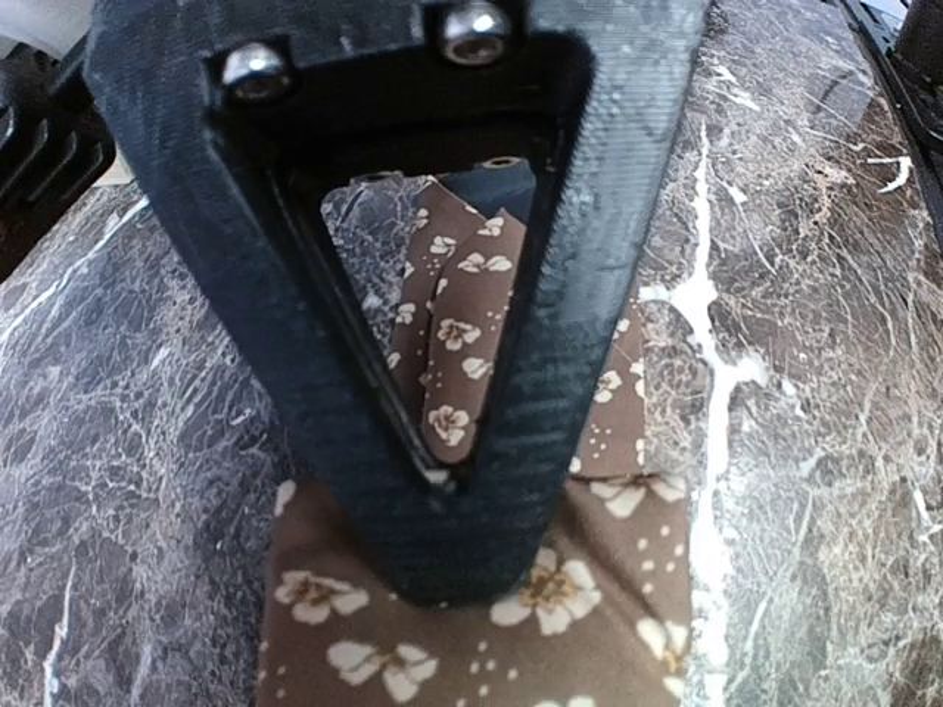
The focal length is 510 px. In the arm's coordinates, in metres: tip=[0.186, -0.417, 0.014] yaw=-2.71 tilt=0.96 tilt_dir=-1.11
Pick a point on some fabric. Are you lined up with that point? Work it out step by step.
Fabric: at (594, 629)
Spot straight below the gripper: (471, 623)
Error right in the picture: about 0.019 m
Error up in the picture: about -0.002 m
Picture right, in the arm's axes = (cos(yaw), sin(yaw)) = (cos(-2.71), sin(-2.71)) = (-0.908, -0.418)
Picture up, in the arm's axes = (-sin(yaw), cos(yaw)) = (0.418, -0.908)
Move = error right * picture right + error up * picture up = 0.019 * (-0.908, -0.418) + (-0.002) * (0.418, -0.908) = (-0.018, -0.006) m
Goal = tip + move = (0.186, -0.417) + (-0.018, -0.006) = (0.168, -0.423) m
Distance to move = sqrt((-0.018)^2 + (-0.006)^2) = 0.019 m
Lined up (within 0.02 m)? 0.019 < 0.02, so yes
